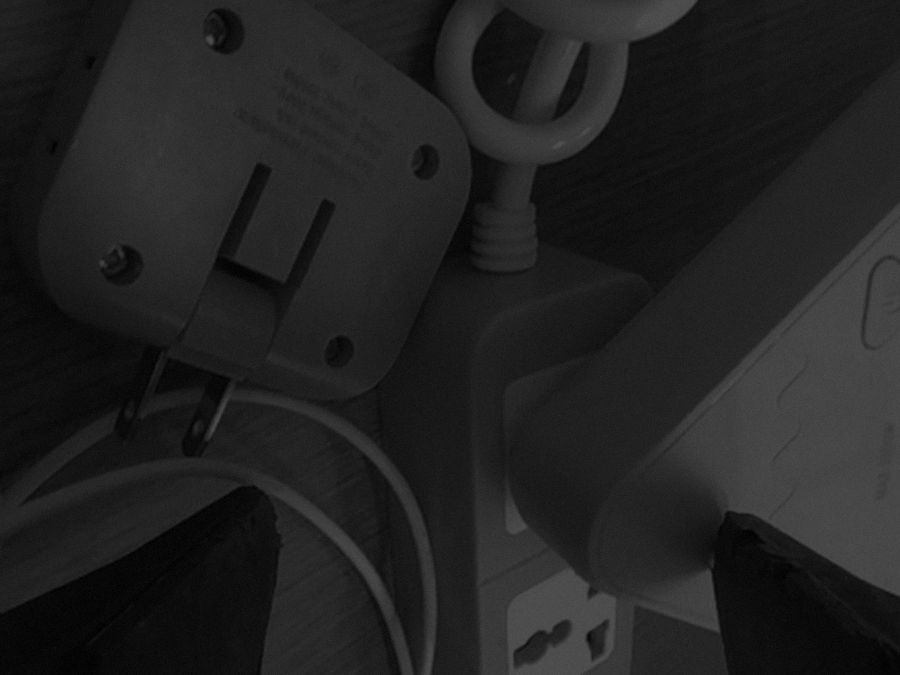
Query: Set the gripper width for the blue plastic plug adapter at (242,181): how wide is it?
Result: 6.4 centimetres
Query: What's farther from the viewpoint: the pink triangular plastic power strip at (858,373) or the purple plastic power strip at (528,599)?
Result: The purple plastic power strip
